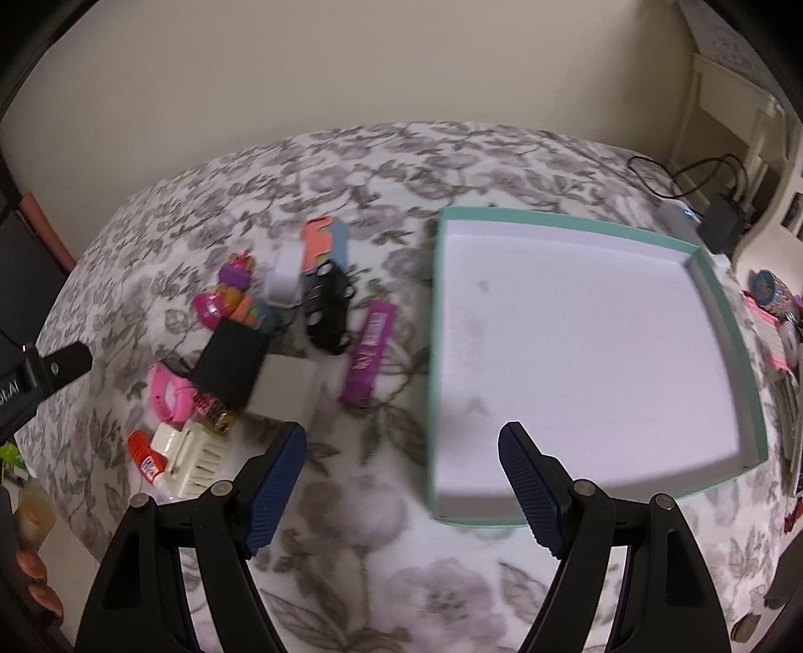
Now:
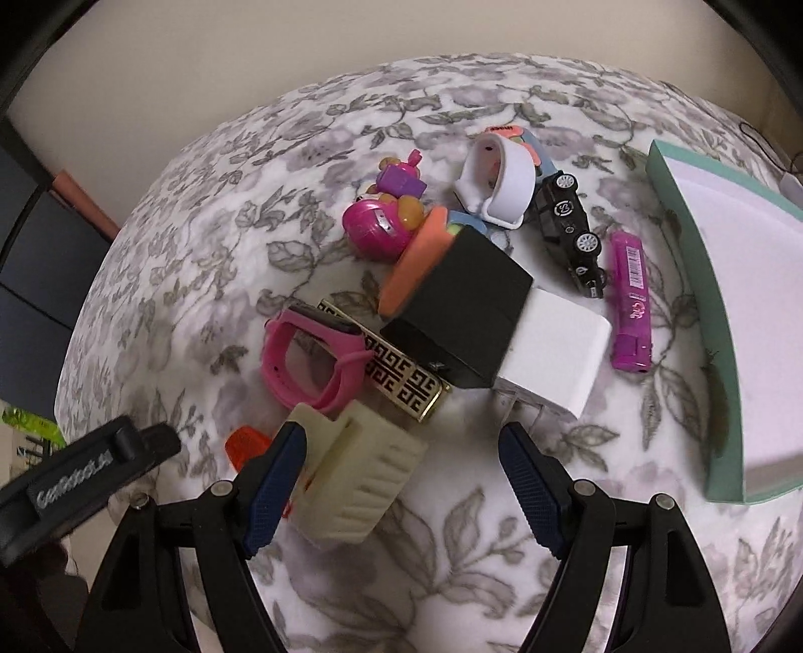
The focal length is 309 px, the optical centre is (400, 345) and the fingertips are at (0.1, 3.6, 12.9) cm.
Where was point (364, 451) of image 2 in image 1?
[196, 447]
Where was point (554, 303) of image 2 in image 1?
[282, 361]
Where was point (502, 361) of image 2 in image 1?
[247, 396]
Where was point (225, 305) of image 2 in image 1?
[138, 352]
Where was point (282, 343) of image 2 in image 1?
[162, 381]
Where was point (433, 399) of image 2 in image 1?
[223, 417]
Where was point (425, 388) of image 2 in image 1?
[219, 411]
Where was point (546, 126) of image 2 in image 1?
[371, 206]
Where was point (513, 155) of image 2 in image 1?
[284, 256]
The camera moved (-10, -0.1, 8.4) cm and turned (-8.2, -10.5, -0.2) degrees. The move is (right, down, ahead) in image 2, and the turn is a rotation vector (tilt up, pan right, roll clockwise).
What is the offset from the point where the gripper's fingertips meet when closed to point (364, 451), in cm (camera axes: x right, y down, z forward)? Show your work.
Match in image 1: (196, 447)
Lens distortion: too large to triangulate
Depth by eye ≈ 10.5 cm
Right of the camera ≈ -1.3 cm
Down from the camera ≈ 3.8 cm
From the fingertips = (right, down, depth) − fingertips = (-1.3, 3.8, 10.5) − (0.1, 3.6, 12.9) = (-1.4, 0.2, -2.4) cm
If I closed now, would that point be between the fingertips? yes
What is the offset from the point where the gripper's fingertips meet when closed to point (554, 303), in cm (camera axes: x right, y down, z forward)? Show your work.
Match in image 1: (282, 361)
Lens distortion: too large to triangulate
Depth by eye ≈ 11.1 cm
Right of the camera ≈ 6.2 cm
Down from the camera ≈ -1.7 cm
From the fingertips = (right, down, depth) − fingertips = (6.2, -1.7, 11.1) − (0.1, 3.6, 12.9) = (6.1, -5.3, -1.8) cm
If I closed now, would that point be between the fingertips? no
